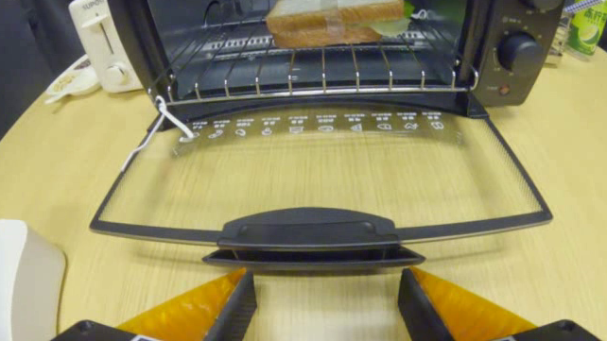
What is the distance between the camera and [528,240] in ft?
0.51

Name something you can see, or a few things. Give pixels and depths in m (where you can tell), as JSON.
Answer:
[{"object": "black toaster oven", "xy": [337, 10], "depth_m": 0.202}, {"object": "white plate", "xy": [15, 289]}, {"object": "white appliance", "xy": [100, 39], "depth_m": 0.248}, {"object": "pale wooden table", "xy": [597, 190]}, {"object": "wire rack", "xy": [314, 67]}, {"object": "small green-labelled bottle", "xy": [588, 12]}]

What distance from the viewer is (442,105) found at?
218mm

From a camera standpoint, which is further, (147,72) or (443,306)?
(147,72)

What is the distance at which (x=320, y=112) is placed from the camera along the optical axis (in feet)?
0.86

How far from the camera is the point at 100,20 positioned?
22.6 centimetres

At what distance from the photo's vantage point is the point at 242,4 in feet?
1.09

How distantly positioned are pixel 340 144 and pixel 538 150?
16.6 cm

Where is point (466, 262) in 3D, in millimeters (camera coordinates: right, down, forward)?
(93, 62, 154)

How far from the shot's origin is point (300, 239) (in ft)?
0.43

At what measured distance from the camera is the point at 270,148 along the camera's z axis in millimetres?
235

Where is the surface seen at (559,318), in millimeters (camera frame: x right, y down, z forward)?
(144, 101, 111)

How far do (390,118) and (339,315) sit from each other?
17.8cm

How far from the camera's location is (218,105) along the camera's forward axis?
0.778 ft

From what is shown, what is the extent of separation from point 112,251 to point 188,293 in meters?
0.10

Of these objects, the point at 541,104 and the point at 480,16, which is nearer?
the point at 480,16

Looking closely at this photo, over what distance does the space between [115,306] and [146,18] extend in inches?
8.57

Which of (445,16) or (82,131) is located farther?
(82,131)
